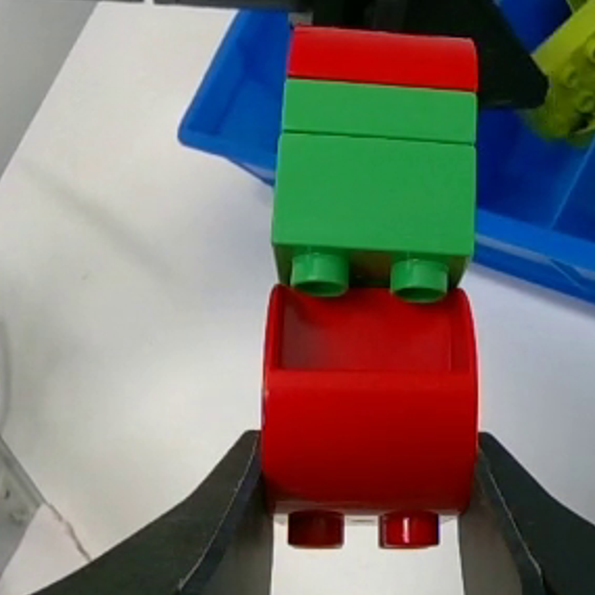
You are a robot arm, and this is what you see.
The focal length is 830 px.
The estimated depth of the green brick at (320, 107) from the camera is thirteen centimetres.
Judging from the image, the green brick at (320, 107) is about three centimetres long.
